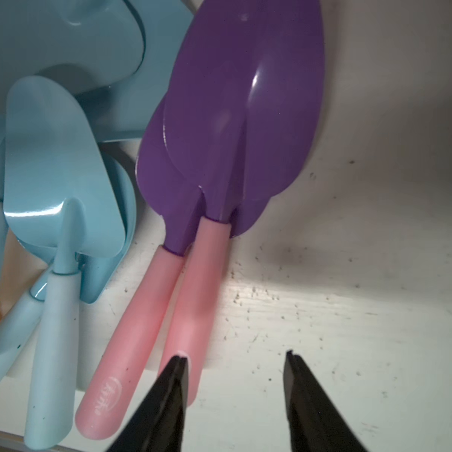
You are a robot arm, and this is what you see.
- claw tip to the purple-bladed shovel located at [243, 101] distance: 10 centimetres
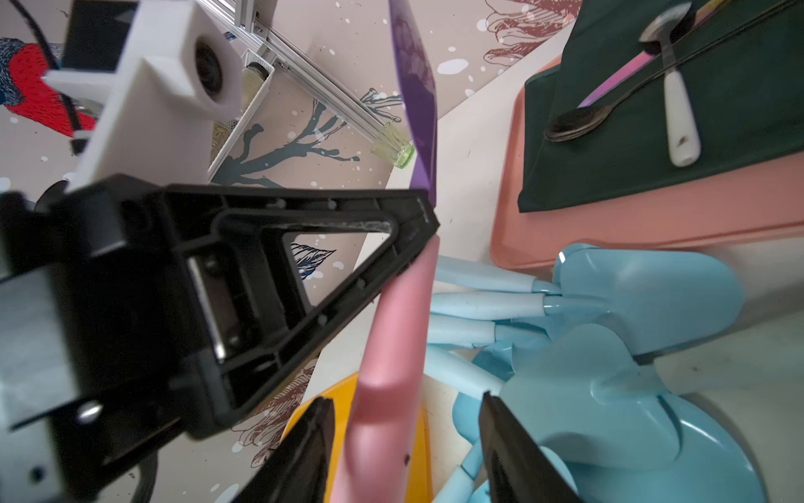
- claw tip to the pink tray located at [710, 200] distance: 23 centimetres
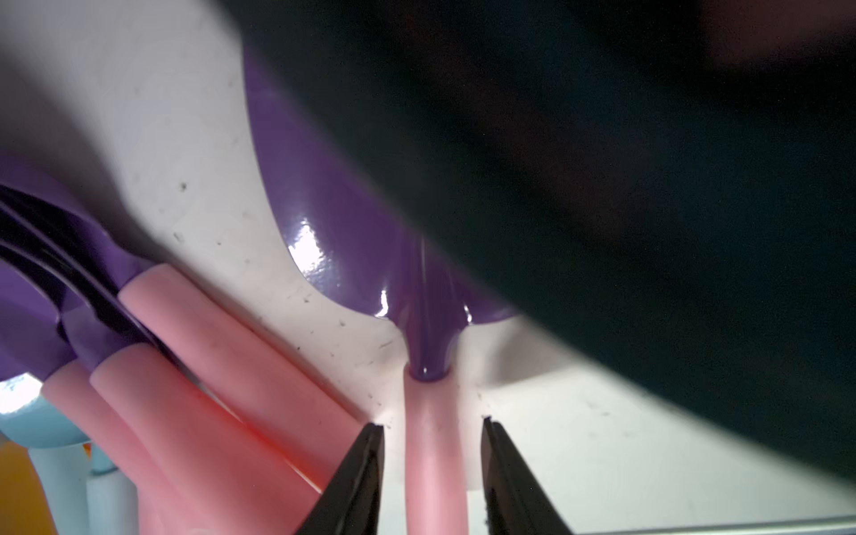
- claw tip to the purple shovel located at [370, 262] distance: 5 centimetres
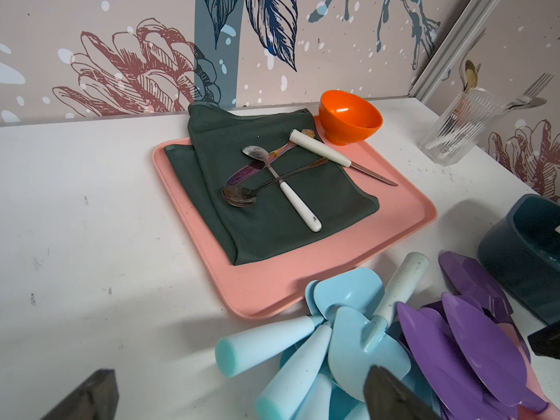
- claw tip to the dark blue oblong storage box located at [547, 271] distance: 42 centimetres
